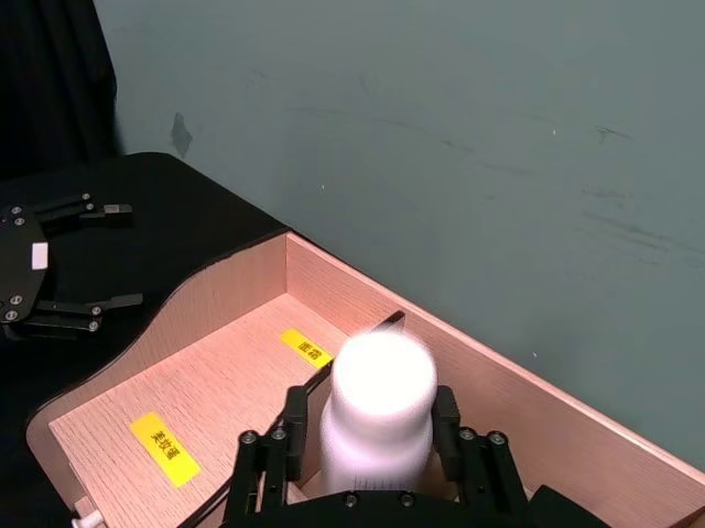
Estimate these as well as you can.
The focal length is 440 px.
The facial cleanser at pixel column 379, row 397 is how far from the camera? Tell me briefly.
It's 0.127 m away.
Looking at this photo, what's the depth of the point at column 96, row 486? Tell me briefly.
Roughly 0.209 m from the viewpoint.
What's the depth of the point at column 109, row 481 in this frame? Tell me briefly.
Looks like 0.212 m.
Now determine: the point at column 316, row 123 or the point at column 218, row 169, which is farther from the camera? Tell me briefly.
The point at column 218, row 169 is further away.
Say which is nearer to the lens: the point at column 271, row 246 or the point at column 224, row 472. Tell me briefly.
It looks like the point at column 224, row 472 is nearer.
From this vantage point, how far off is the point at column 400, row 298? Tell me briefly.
0.265 m.
